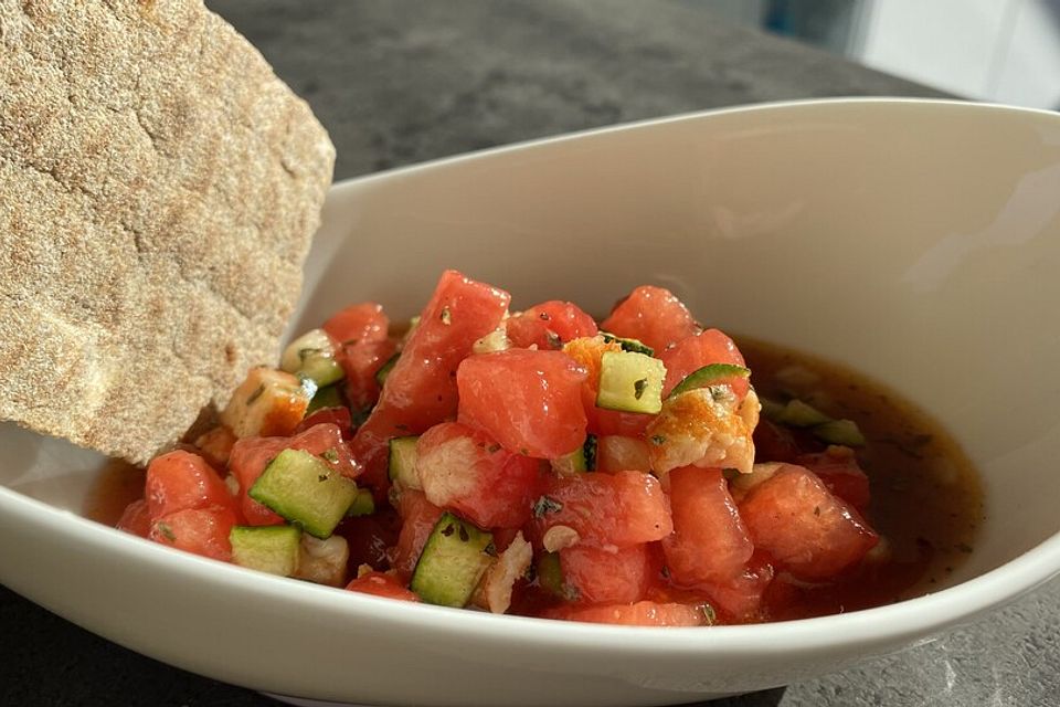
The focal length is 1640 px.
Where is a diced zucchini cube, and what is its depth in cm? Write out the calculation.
Position in the image: (305, 492)
Edges: (262, 472), (348, 509)
Apparent size = sqrt((348 - 262)^2 + (509 - 472)^2) = 94 px
Actual size ≈ 1.4 cm
Distance from the camera = focal length * actual size / apparent size = 1640 * 1.4 / 94 = 24.4 cm
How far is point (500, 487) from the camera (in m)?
0.237
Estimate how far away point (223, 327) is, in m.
0.274
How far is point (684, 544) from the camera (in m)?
0.237
